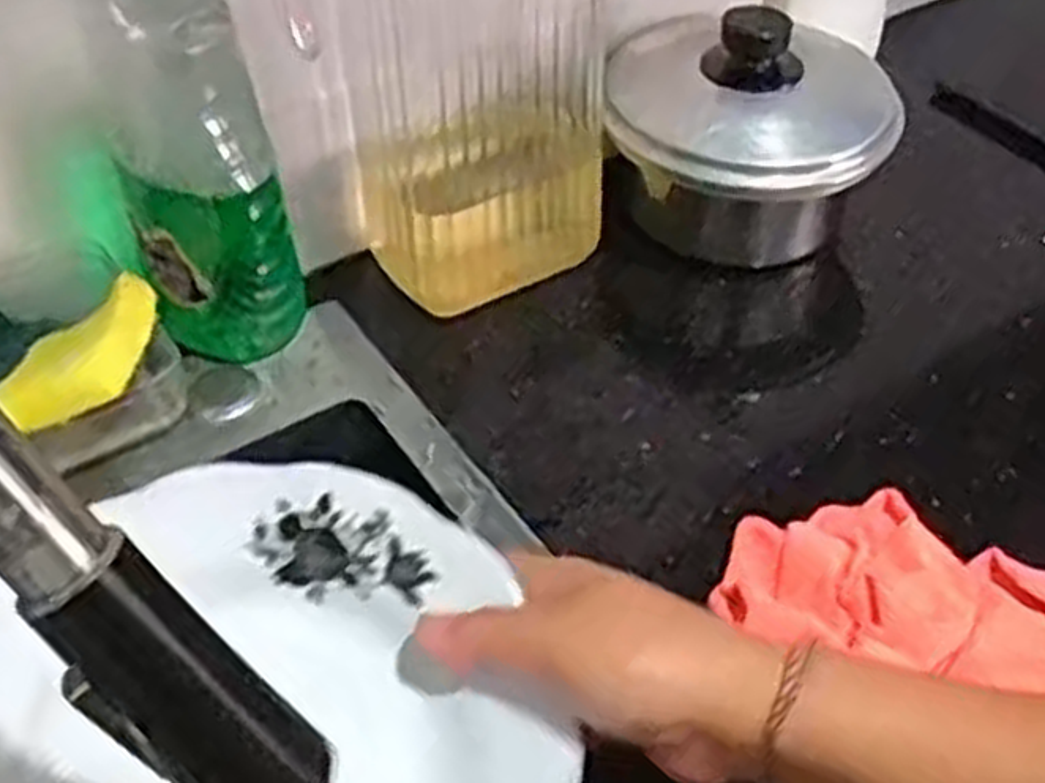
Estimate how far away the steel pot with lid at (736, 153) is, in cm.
68.2
